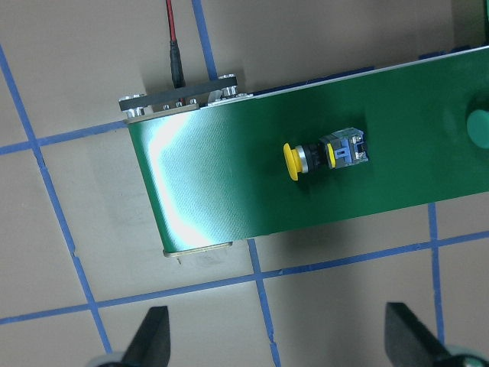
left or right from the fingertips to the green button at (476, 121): right
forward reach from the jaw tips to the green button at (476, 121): 20.9 cm
